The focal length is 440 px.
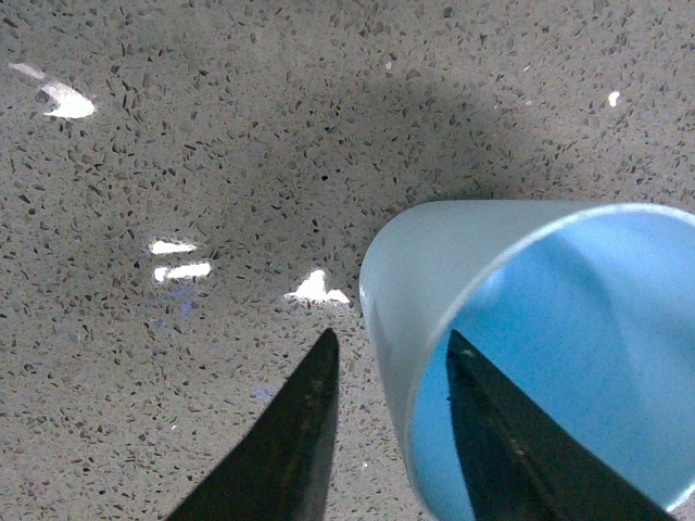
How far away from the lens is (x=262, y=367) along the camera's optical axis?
0.157 metres

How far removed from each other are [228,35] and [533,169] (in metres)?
0.114

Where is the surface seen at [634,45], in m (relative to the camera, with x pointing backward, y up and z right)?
(-0.156, 0.081, 0.104)

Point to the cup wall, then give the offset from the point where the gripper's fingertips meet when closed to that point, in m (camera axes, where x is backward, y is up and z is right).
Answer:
(434,272), offset (0.015, 0.017, 0.007)

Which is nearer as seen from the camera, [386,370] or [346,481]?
[386,370]

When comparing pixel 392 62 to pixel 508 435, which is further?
pixel 392 62

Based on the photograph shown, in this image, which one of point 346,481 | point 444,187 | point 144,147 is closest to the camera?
point 144,147

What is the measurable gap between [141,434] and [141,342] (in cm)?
3.6

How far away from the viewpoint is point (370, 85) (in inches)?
5.55

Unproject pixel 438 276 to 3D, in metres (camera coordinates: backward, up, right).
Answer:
(-0.084, -0.002, 0.018)

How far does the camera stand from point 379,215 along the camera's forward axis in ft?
0.498

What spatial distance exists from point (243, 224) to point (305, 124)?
38 millimetres

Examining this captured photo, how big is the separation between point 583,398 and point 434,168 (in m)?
0.085

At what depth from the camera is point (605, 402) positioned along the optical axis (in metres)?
0.111

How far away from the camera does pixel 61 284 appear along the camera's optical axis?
136 millimetres

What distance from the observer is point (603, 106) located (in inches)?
6.26

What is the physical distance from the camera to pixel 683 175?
17.3 cm

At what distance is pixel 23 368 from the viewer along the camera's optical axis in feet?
0.460
